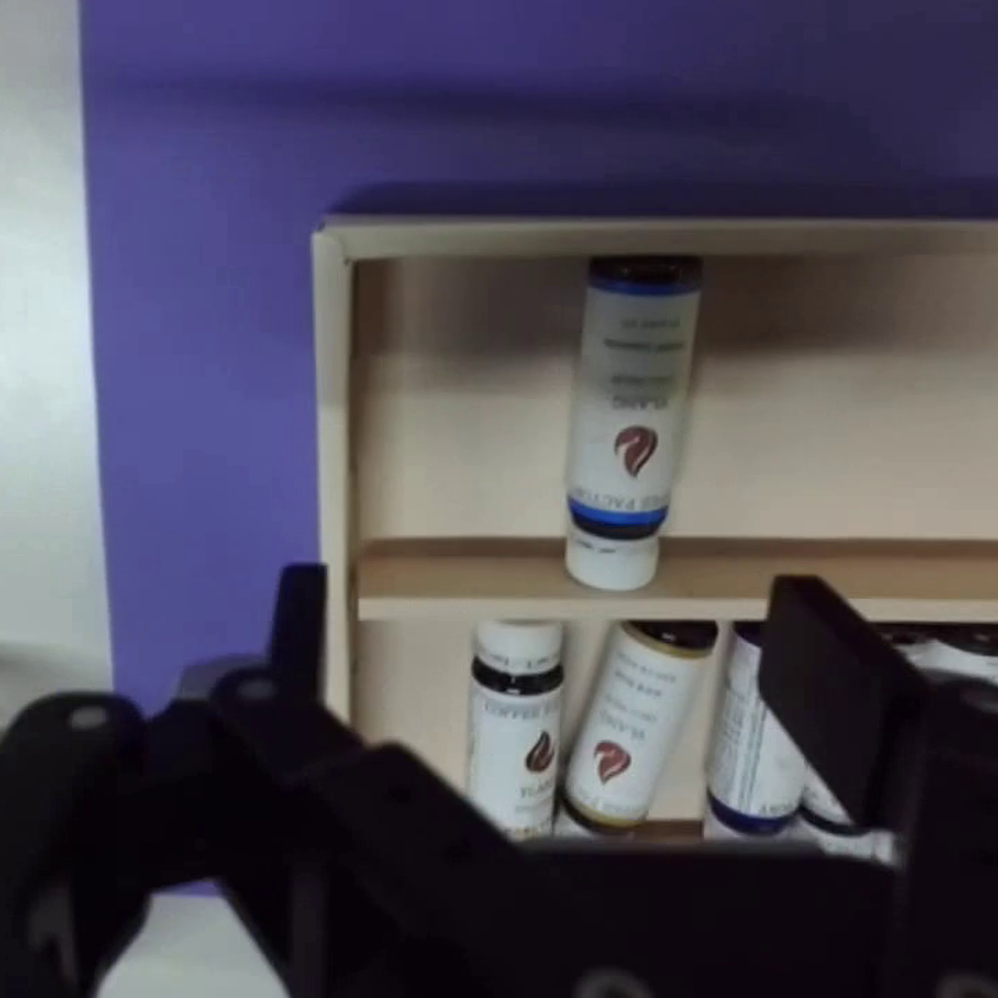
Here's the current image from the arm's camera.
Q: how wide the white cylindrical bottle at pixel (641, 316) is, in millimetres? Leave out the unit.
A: 25
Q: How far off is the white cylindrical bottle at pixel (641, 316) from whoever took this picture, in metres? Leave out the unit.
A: 0.221
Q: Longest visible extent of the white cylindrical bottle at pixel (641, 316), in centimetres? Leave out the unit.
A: 8.0
